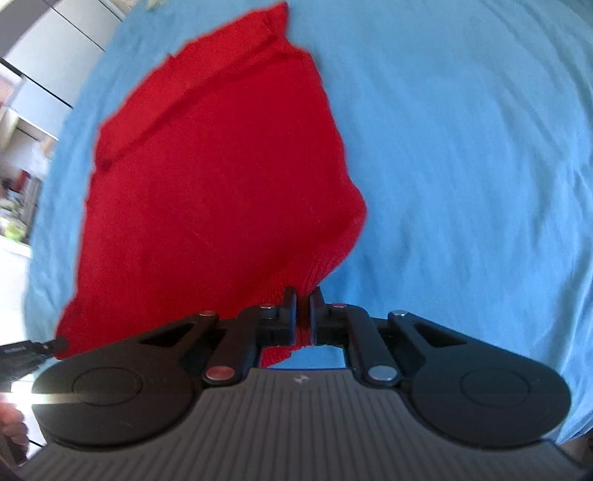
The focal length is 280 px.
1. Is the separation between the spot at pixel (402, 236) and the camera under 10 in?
yes
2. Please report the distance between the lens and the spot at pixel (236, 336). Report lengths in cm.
about 8.0 cm
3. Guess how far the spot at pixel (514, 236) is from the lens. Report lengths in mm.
about 138 mm
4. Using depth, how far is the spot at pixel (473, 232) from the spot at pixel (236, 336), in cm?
about 14.9 cm
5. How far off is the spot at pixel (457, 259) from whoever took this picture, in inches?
about 5.9 in
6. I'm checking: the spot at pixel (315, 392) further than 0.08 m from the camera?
no
